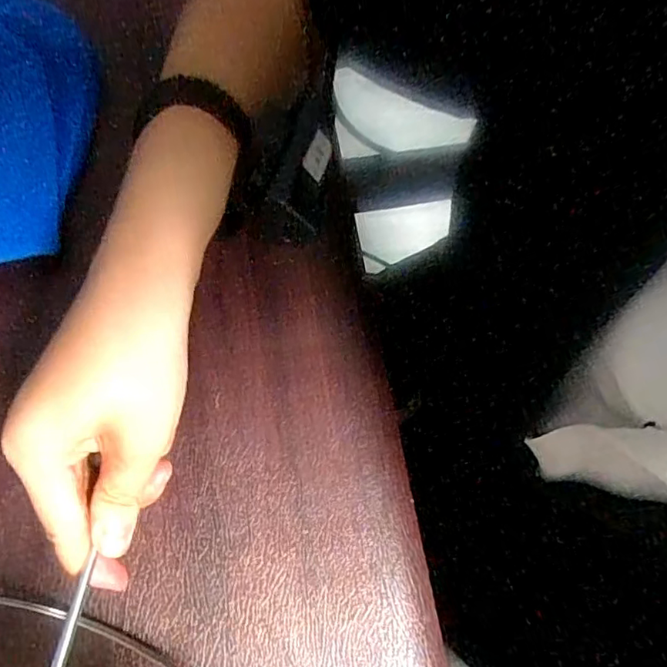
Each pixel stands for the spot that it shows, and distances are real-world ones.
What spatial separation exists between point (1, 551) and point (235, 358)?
0.160 meters

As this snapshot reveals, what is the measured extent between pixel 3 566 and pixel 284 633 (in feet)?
0.480

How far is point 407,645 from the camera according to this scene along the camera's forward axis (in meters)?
0.283

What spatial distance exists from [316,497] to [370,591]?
54mm

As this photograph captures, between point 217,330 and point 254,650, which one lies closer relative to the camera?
point 254,650

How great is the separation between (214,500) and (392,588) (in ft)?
0.333

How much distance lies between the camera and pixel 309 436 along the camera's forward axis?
31.0 cm

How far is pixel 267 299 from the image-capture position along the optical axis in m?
0.328

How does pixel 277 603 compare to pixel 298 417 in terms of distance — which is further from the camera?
pixel 298 417

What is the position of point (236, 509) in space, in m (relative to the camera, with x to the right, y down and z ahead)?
(-0.053, 0.094, 0.287)

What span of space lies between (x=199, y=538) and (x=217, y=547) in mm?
11

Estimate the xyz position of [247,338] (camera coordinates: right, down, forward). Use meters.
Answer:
(-0.052, 0.004, 0.321)

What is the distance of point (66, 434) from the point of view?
18.5 centimetres

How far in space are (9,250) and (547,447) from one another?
0.286 m

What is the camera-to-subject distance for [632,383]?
22.2 cm

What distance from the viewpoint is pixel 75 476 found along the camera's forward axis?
194mm

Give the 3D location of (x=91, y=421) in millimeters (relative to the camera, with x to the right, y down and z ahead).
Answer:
(-89, 33, 190)

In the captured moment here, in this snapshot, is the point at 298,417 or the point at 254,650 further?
the point at 298,417

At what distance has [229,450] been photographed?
29.8 centimetres

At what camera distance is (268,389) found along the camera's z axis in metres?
0.315

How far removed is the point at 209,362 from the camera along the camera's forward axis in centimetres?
31.1
